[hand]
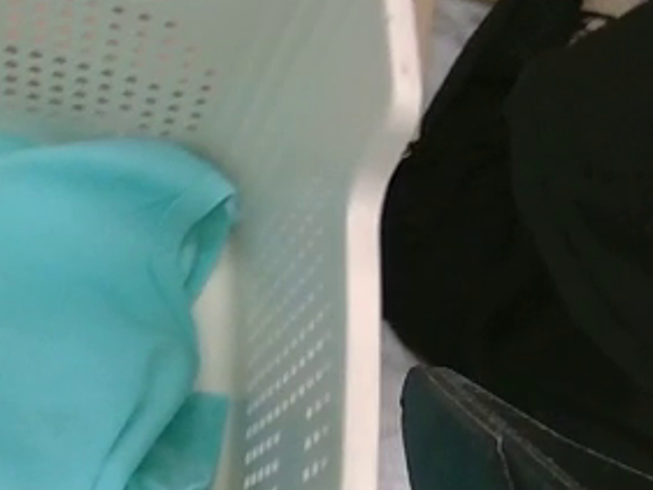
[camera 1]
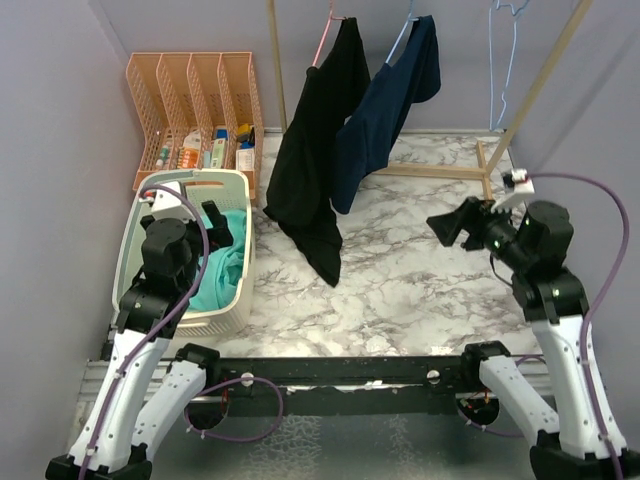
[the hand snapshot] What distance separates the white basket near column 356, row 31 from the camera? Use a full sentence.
Looking through the camera, the white basket near column 356, row 31 is about 30.2 centimeters away.

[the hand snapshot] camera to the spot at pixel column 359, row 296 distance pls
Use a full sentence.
Looking through the camera, the spot at pixel column 359, row 296 is about 28.5 centimeters away.

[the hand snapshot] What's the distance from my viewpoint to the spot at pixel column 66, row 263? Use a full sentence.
From the look of it, the spot at pixel column 66, row 263 is 36.7 centimeters from the camera.

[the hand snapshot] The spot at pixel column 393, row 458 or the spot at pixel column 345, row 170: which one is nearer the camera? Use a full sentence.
Of the spot at pixel column 393, row 458 and the spot at pixel column 345, row 170, the one in front from the camera's view is the spot at pixel column 345, row 170.

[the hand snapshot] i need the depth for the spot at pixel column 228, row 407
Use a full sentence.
Relative to the camera, the spot at pixel column 228, row 407 sits at a depth of 39.7 centimeters.

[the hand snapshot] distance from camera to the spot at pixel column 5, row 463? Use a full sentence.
From the look of it, the spot at pixel column 5, row 463 is 29.3 centimeters from the camera.

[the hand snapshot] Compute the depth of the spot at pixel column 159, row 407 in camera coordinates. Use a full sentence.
From the look of it, the spot at pixel column 159, row 407 is 33.8 centimeters from the camera.

